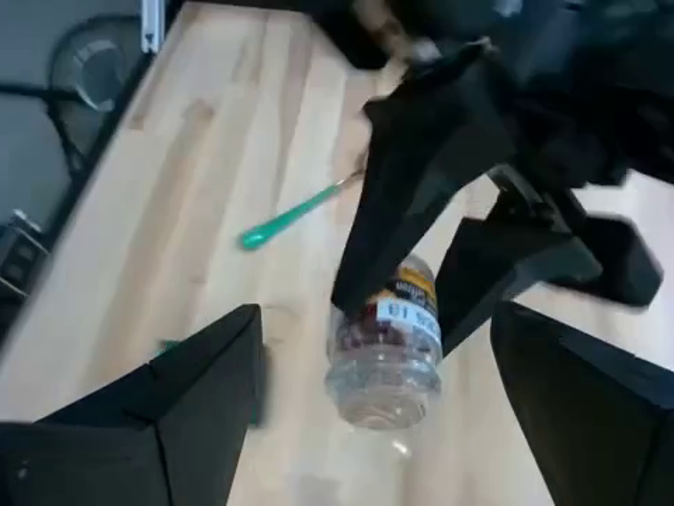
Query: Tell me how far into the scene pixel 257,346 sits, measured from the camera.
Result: around 4 in
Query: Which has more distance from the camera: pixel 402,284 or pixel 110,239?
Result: pixel 110,239
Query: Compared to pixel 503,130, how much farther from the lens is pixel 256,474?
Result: around 7 in
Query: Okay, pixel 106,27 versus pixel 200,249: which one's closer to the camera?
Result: pixel 200,249
